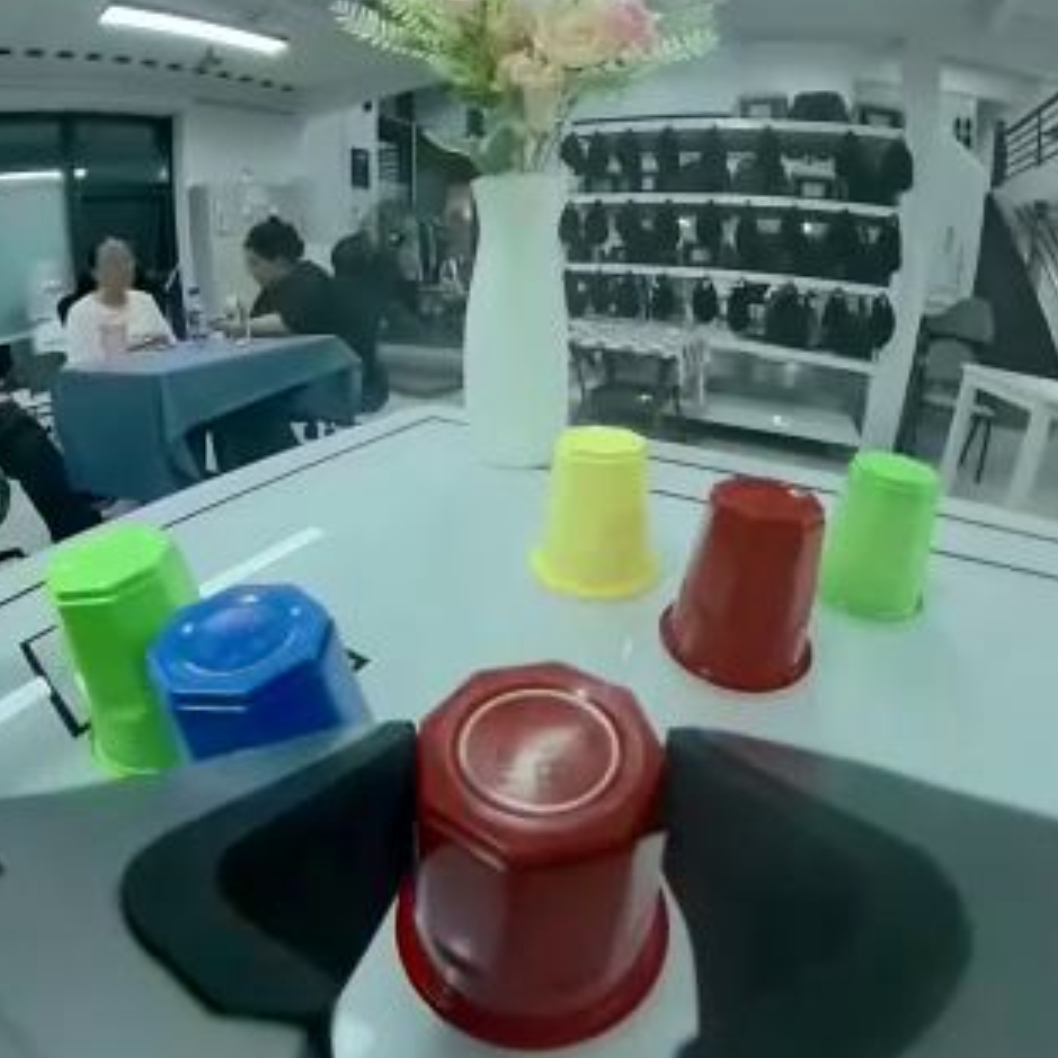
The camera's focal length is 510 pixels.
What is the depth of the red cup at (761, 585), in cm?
21.0
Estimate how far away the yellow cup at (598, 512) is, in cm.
26.5
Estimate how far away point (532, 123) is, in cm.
27.5
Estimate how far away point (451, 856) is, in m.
0.078
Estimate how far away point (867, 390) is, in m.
2.819
